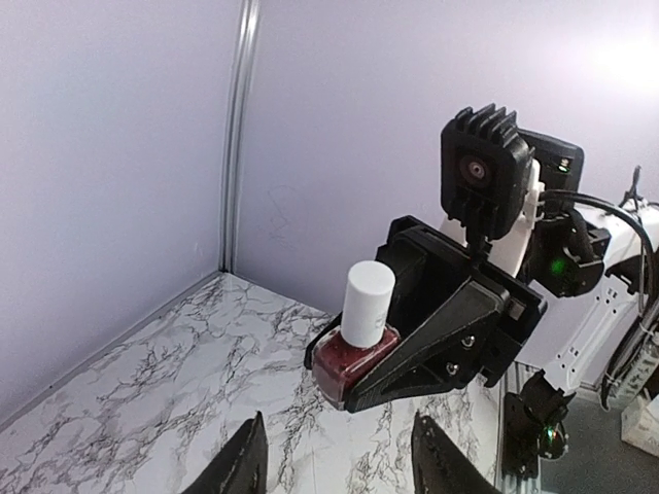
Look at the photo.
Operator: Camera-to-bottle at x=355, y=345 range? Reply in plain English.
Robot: Close to 5.1 in.
